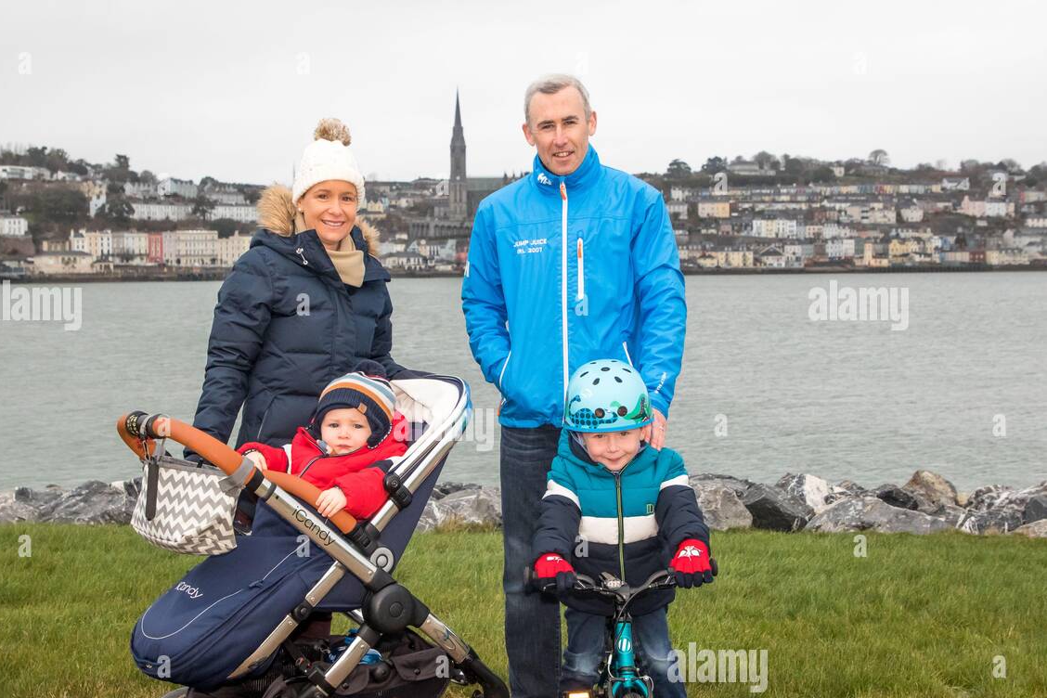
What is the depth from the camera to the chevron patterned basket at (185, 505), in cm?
380.7
